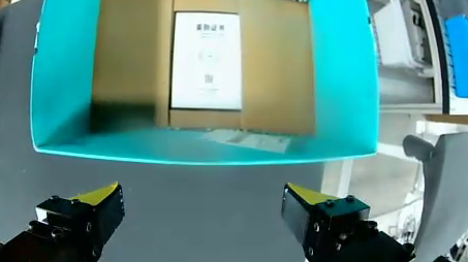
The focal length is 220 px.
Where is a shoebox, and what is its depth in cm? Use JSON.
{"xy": [229, 67], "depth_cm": 34.6}
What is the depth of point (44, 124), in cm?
21.1
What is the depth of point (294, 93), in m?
0.347
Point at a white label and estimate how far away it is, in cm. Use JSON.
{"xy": [207, 72], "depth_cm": 34.6}
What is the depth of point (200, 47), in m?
0.345
